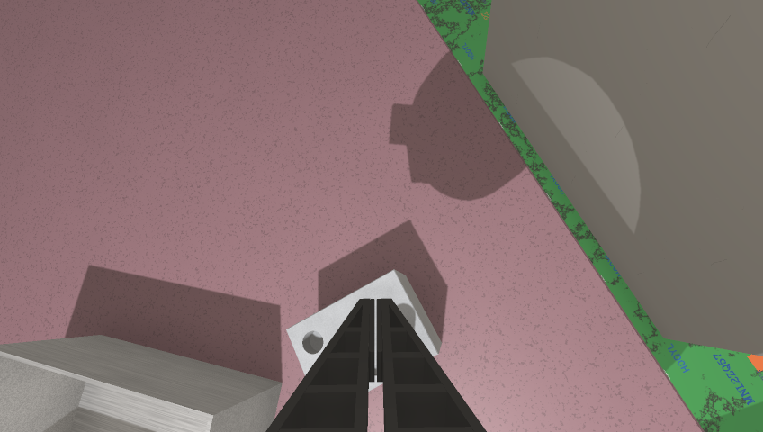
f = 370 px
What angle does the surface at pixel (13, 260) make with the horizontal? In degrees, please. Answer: 0
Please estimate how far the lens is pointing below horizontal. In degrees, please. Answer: 73
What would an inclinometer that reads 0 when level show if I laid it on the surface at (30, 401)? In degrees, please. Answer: 90
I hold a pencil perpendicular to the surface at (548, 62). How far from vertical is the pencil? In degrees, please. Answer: 90
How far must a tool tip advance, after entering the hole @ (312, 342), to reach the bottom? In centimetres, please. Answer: 1.3
